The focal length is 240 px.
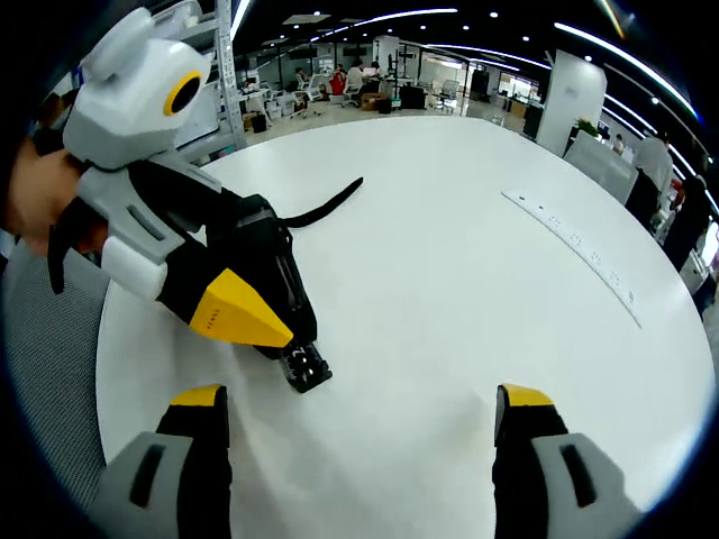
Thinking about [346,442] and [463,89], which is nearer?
[346,442]

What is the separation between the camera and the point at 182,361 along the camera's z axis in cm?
13.6

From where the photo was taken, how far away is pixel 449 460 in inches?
3.96

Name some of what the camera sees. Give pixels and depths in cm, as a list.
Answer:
- case (253, 258): 11.2 cm

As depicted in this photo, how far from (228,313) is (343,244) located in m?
0.14

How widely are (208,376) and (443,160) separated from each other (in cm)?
43.4

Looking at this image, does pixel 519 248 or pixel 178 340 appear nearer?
pixel 178 340

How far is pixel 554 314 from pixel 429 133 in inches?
19.51

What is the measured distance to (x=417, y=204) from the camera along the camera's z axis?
0.26 m

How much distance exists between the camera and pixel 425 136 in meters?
0.45

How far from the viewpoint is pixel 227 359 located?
14.1 cm

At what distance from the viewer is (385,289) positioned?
182 mm

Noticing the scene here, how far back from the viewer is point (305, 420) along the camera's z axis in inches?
4.68

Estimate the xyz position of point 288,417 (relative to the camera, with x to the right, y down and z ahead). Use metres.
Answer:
(-0.046, 0.084, 0.119)

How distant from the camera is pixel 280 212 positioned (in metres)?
0.25

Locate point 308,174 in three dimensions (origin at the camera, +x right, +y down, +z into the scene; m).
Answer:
(-0.083, -0.150, 0.316)

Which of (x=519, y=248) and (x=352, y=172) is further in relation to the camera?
(x=352, y=172)

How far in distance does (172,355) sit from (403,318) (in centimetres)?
18.9
